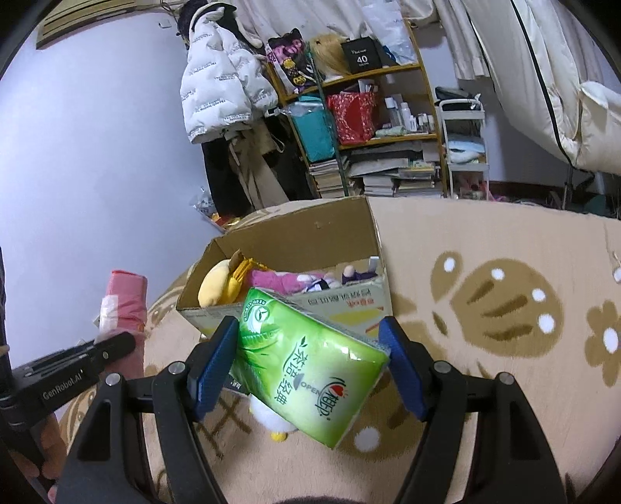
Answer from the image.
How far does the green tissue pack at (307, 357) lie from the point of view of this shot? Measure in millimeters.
Its depth is about 92 millimeters.
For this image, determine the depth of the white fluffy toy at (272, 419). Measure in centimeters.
The camera is 19.1 centimeters from the white fluffy toy at (272, 419).
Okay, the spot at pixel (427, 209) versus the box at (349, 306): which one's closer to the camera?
The box at (349, 306), it seems.
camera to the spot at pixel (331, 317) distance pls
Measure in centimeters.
22.7 centimeters or so.
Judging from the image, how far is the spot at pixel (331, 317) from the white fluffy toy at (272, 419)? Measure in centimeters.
Somewhere around 11.9 centimeters.
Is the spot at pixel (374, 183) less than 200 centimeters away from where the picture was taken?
Yes
